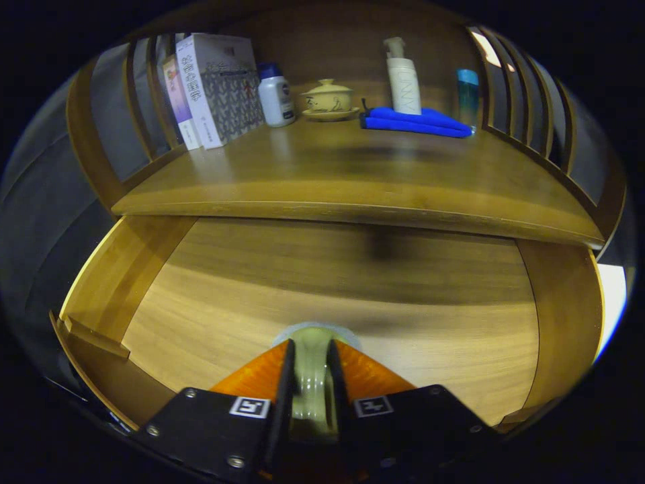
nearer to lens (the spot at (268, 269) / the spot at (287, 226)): the spot at (268, 269)
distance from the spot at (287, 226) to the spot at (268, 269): 7.8 cm
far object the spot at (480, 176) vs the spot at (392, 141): the spot at (392, 141)
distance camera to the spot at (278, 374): 9.1 cm
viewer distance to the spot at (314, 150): 18.9 cm
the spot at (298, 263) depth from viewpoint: 23.1 cm
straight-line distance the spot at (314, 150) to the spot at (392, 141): 8.2 cm
